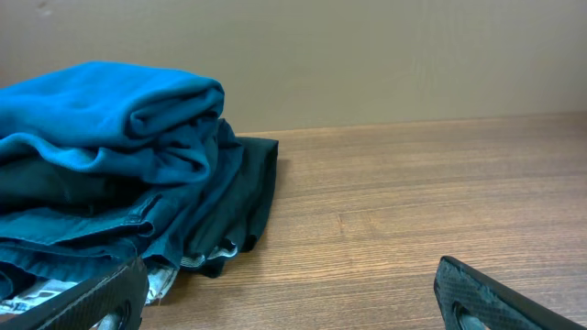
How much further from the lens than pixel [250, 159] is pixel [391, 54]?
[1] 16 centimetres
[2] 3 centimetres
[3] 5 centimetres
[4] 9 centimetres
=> 1
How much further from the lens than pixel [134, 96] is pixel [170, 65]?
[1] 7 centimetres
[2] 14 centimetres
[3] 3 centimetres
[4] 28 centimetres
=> 4
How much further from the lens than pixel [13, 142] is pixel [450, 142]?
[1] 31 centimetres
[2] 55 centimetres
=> 1
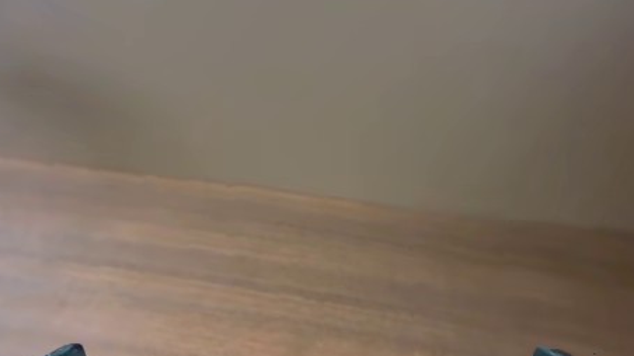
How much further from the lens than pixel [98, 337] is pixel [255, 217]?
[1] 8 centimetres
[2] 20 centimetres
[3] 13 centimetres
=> 2
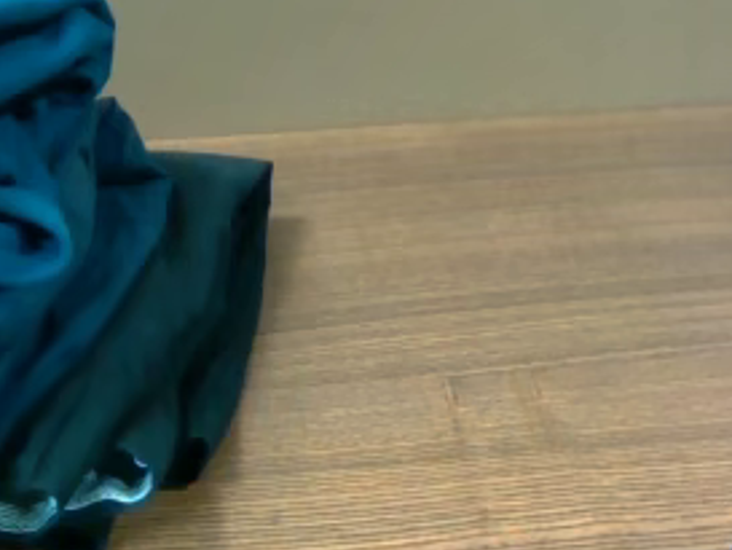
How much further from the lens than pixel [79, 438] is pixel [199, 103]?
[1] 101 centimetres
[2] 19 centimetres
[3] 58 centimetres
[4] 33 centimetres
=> 4
